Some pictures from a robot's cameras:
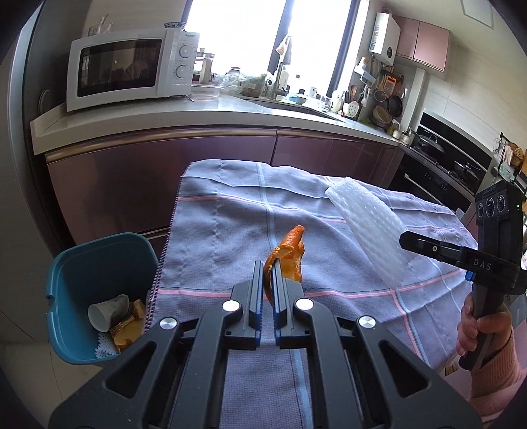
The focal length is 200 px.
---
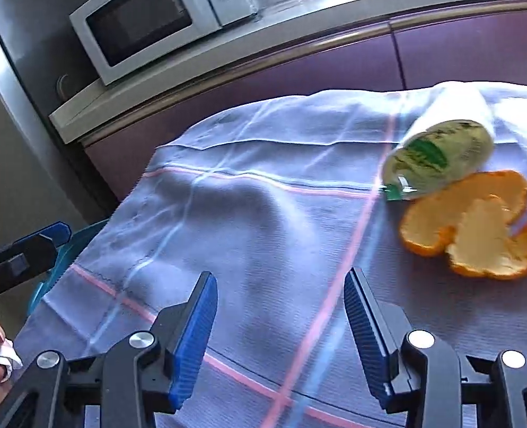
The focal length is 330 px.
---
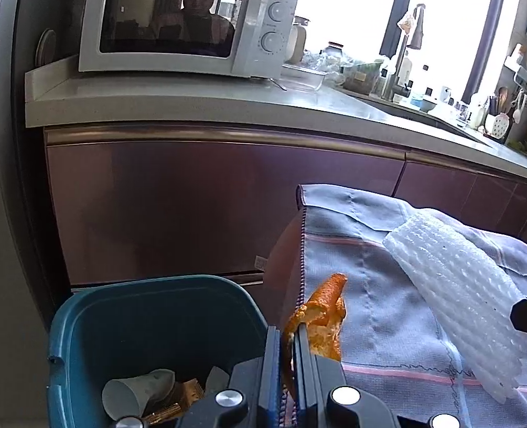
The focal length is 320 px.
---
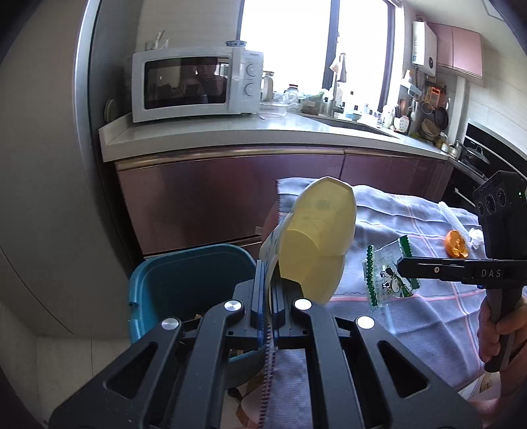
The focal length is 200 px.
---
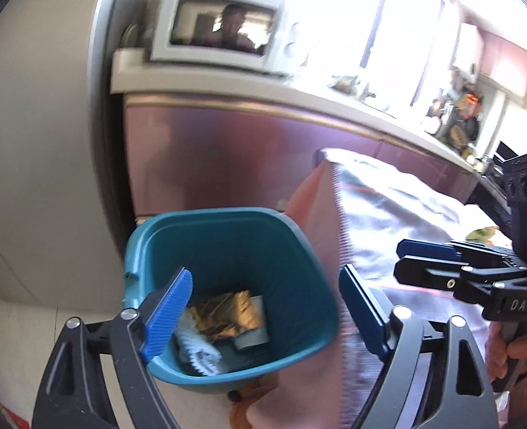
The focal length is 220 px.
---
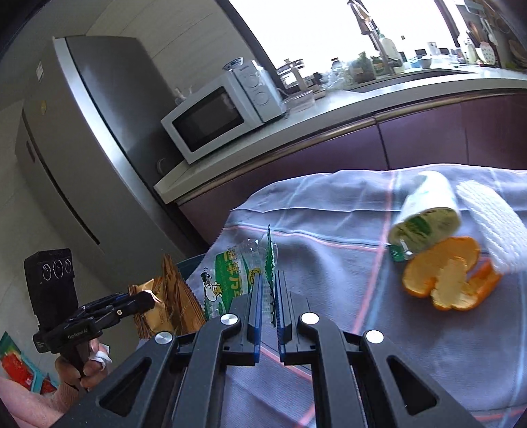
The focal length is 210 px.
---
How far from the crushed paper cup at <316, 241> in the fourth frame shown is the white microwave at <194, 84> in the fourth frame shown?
Around 25.3 inches.
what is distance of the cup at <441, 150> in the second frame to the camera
Estimated at 6.8 inches.
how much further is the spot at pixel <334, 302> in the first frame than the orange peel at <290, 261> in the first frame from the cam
Around 2.5 inches, I think.
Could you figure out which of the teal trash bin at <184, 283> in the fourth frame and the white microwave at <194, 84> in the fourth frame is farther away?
The more distant is the white microwave.
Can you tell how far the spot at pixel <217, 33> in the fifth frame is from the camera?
About 17.1 inches from the camera.
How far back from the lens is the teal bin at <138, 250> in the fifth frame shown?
Estimated at 7.6 inches.
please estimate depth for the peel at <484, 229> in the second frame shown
5.6 inches from the camera.
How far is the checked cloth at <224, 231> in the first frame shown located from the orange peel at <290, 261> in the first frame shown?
They're about 5.3 inches apart.
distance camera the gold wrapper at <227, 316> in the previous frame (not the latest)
About 11.5 inches from the camera.
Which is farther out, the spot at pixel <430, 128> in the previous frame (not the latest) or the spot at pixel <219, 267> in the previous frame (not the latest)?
The spot at pixel <430, 128> in the previous frame (not the latest) is more distant.
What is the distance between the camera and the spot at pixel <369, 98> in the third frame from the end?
About 55.4 inches.
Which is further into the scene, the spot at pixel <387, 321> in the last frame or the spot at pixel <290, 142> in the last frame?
The spot at pixel <290, 142> in the last frame lies farther out.
